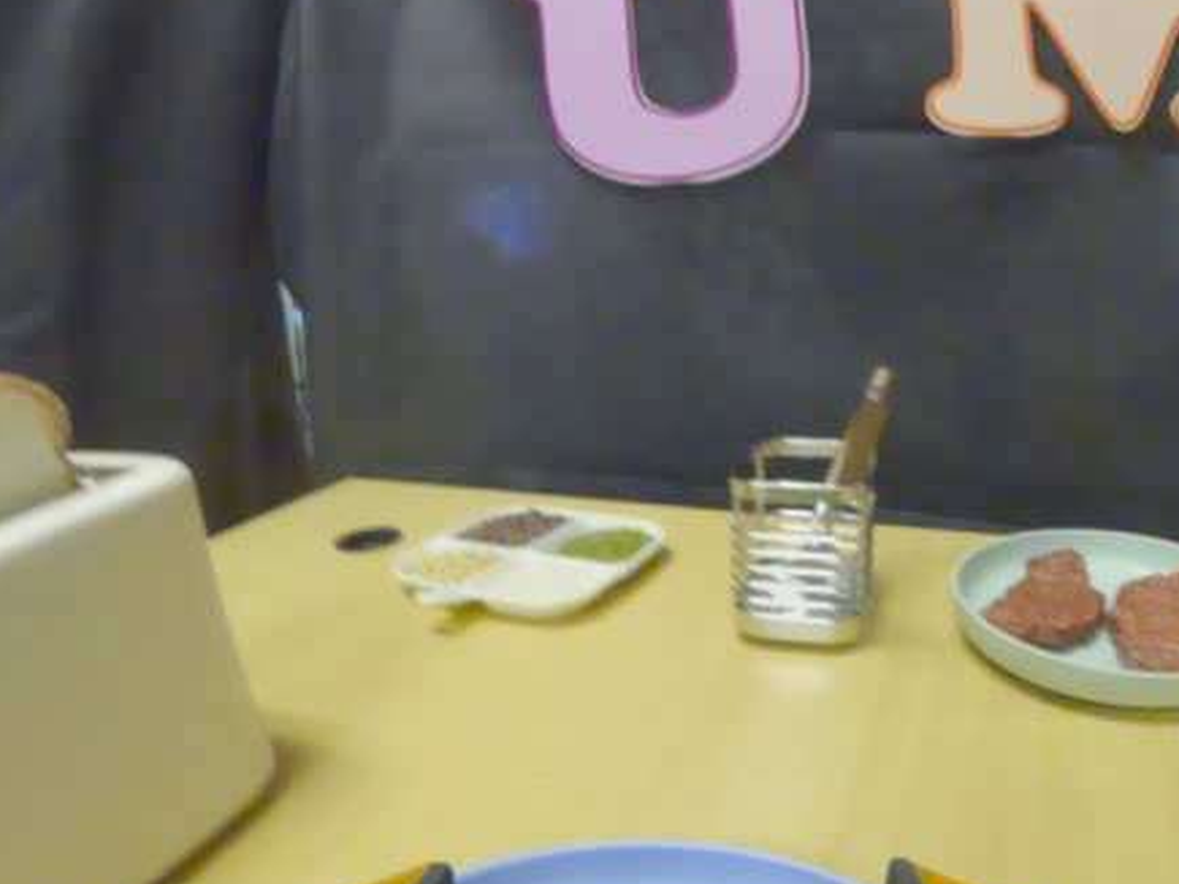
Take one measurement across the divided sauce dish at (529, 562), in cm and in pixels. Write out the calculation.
True span: about 17.8 cm
Opposite edges: (391, 564), (651, 564)
Span in pixels = 651 - 391 = 260 px
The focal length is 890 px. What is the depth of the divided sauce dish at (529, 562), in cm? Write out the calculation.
Depth = focal length * true span / span in pixels = 890 * 17.8 / 260 = 60.9 cm
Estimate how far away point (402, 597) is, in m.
0.56
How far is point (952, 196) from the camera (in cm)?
68.6
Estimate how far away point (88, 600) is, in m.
0.24
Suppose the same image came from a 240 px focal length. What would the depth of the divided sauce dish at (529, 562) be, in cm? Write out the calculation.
Depth = focal length * true span / span in pixels = 240 * 17.8 / 260 = 16.4 cm
